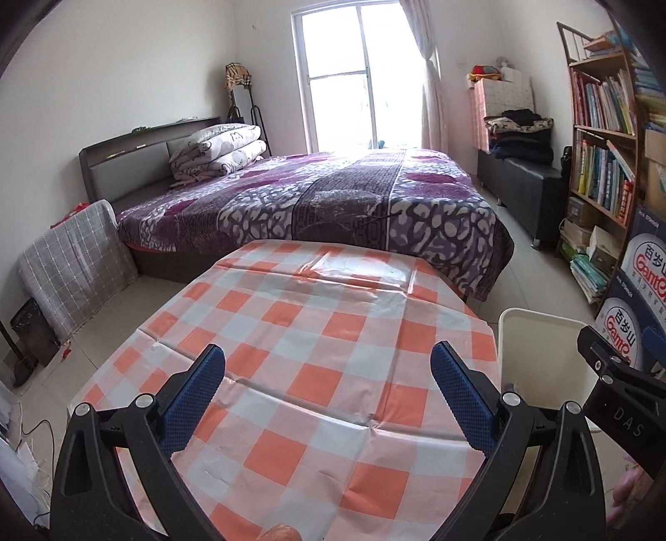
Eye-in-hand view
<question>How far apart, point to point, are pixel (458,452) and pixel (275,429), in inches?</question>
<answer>8.2 in</answer>
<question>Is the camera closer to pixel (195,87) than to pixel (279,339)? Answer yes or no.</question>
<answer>no</answer>
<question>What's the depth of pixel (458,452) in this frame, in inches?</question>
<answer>7.8 in</answer>
